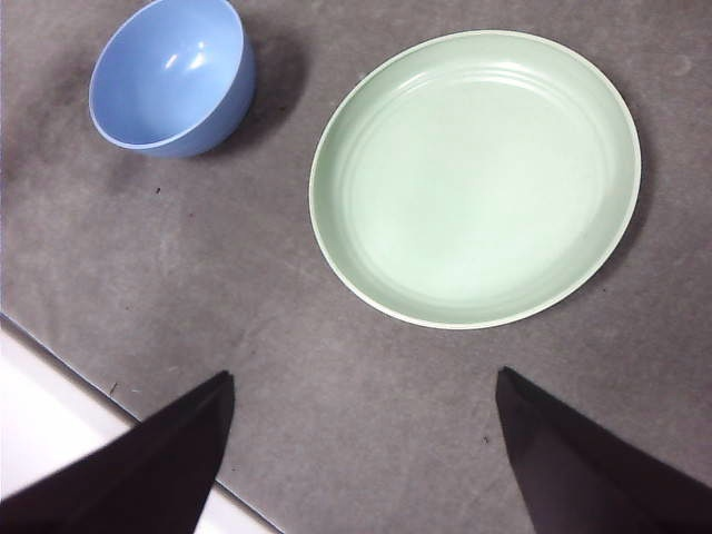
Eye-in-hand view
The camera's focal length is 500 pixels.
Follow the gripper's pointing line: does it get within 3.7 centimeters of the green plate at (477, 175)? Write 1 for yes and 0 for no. 0
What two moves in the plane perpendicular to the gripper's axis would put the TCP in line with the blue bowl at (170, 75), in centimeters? 17 centimeters left / 7 centimeters up
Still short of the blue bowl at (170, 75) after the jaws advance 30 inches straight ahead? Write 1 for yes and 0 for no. 0
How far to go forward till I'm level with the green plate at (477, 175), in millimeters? 226 millimeters
